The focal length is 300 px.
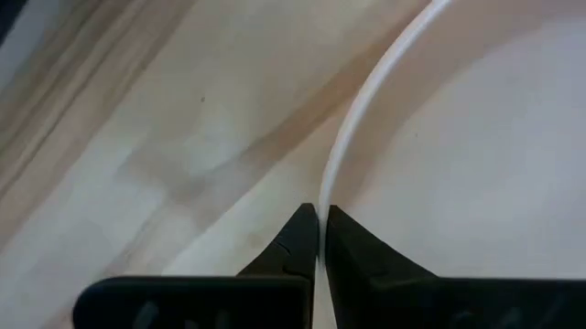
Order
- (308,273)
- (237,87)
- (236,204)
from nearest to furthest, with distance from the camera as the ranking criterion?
(308,273) < (237,87) < (236,204)

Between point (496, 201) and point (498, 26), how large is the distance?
0.072 metres

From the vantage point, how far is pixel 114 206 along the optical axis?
0.396 feet

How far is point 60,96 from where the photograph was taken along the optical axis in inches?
3.97

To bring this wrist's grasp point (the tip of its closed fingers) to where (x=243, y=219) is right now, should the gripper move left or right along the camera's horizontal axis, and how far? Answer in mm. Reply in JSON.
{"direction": "left", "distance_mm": 32}

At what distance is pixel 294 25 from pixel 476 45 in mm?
63

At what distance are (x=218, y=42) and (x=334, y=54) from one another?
3.9 cm

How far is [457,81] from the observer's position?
0.347 feet

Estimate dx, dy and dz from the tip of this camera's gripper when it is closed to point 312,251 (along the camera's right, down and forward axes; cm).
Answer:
(-0.6, 0.1, -3.9)

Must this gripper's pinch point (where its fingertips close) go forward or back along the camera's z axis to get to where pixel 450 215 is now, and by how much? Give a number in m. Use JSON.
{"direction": "forward", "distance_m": 0.018}

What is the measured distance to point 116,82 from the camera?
3.94 inches

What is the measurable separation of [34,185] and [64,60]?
5.3 cm

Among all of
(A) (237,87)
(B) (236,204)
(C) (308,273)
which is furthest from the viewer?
(B) (236,204)

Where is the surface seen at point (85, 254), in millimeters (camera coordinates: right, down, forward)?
(-93, 39, 130)

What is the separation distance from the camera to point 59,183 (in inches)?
4.52

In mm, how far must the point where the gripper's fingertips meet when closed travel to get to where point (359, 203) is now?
18

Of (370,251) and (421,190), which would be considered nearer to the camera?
(370,251)

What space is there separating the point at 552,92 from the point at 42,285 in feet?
0.758

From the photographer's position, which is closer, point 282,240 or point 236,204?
point 282,240

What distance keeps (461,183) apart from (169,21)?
4.92 inches

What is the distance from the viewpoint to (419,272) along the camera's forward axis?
6.1 cm

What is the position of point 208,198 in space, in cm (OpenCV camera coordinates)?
(-3.6, 1.3, 12.2)

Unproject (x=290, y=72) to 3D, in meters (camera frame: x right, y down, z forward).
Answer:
(-0.001, -0.033, 0.102)

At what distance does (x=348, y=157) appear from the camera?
4.31 inches

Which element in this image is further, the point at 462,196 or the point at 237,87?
the point at 462,196

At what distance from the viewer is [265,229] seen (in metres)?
0.130

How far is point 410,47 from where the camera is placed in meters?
0.097
